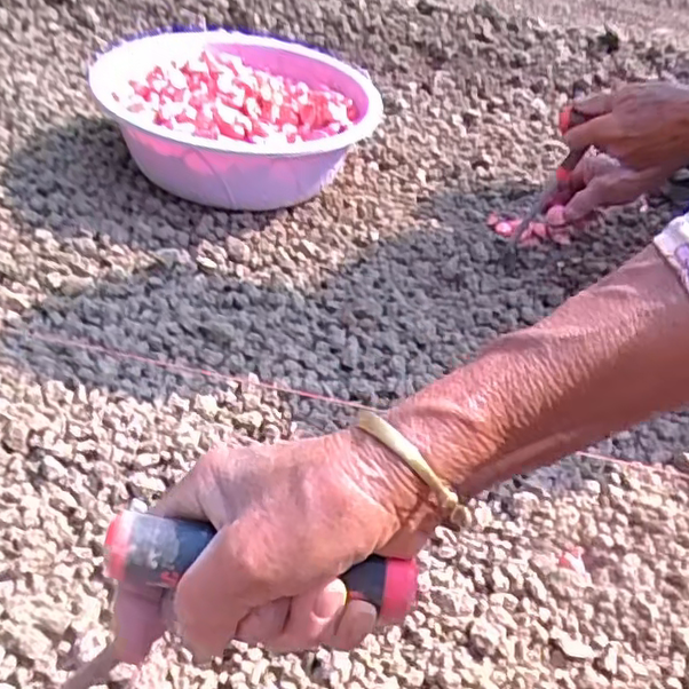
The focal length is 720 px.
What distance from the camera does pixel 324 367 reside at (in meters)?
0.73

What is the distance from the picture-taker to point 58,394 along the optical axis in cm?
66.7

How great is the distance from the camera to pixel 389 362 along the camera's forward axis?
0.75 metres

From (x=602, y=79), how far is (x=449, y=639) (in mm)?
1251

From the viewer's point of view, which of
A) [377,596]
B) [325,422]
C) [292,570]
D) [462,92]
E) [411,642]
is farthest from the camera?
[462,92]

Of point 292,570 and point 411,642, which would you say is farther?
point 411,642

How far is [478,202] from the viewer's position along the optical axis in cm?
106.9

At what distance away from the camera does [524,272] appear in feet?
3.02

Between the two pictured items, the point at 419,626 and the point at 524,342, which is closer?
the point at 524,342

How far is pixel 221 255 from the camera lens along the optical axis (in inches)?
34.09

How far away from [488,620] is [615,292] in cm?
35.4

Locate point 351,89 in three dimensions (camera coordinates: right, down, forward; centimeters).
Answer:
(1.1, -37.1, 105.4)

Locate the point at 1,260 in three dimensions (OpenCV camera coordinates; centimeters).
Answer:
(-38.8, -9.5, 81.8)

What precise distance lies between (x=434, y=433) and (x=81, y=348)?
551 mm

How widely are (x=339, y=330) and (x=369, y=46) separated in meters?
0.98

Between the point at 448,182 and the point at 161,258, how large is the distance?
19.12 inches

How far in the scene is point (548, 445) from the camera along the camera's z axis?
263 mm

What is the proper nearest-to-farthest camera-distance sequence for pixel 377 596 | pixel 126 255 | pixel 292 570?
1. pixel 292 570
2. pixel 377 596
3. pixel 126 255

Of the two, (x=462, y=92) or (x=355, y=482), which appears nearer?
(x=355, y=482)

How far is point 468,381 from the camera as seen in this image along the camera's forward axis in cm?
25.4

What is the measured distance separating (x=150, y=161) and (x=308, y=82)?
293mm

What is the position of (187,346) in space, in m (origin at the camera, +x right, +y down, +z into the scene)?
(-0.160, 0.002, 0.733)

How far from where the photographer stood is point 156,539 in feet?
0.88
